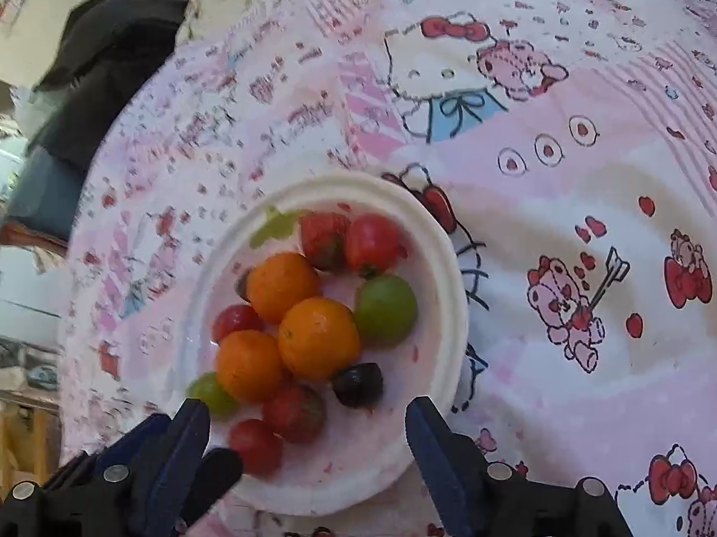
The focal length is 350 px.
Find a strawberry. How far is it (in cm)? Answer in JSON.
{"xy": [322, 232], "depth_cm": 18.9}
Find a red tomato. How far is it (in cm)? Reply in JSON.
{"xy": [259, 449], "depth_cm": 17.3}
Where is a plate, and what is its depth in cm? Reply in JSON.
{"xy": [360, 454], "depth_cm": 16.1}
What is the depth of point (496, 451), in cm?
12.0
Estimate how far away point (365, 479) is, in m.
0.142
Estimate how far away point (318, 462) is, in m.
0.175
